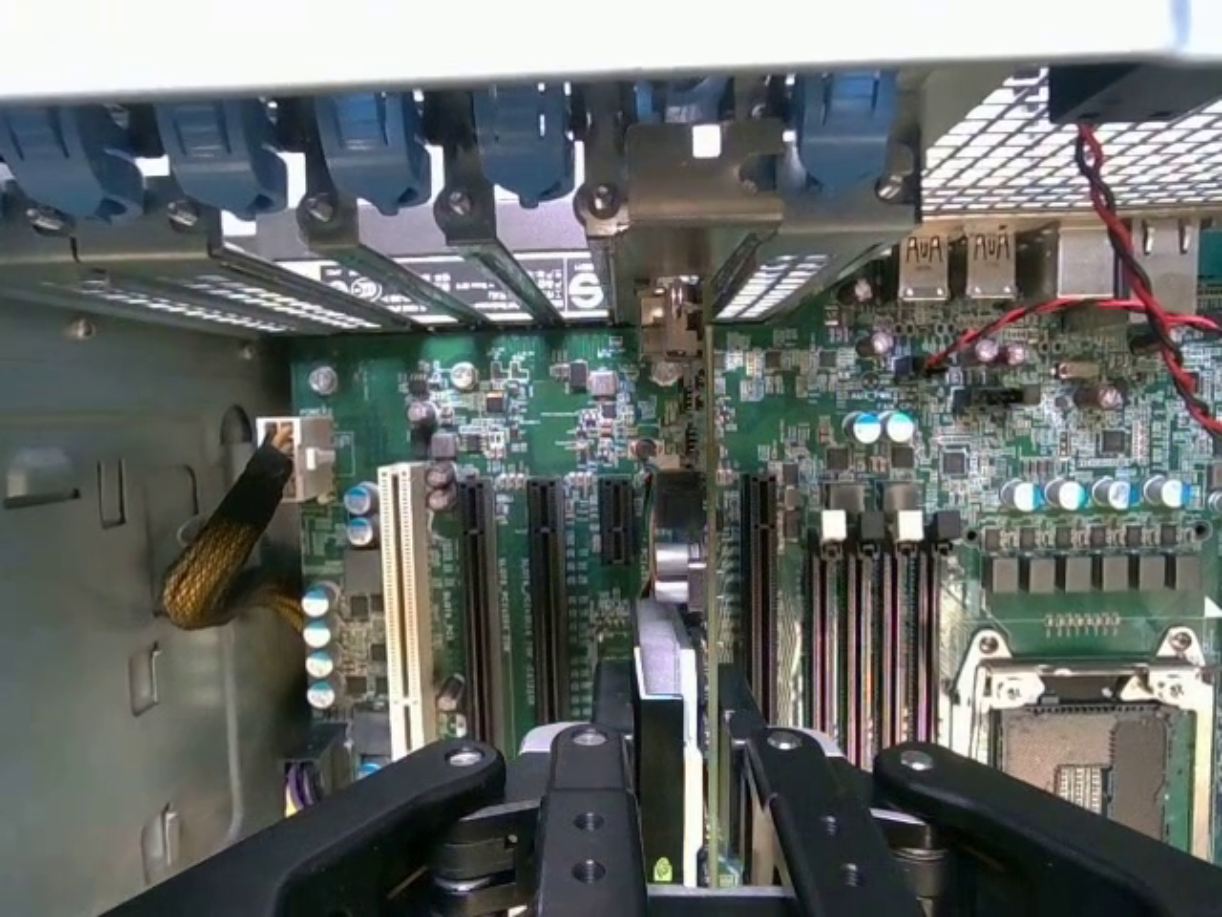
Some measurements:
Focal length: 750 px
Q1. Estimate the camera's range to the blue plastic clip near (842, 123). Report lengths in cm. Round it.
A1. 9

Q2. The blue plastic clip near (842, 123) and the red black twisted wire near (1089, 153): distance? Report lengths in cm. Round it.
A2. 4

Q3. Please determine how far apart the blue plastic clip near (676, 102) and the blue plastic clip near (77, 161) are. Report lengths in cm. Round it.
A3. 8

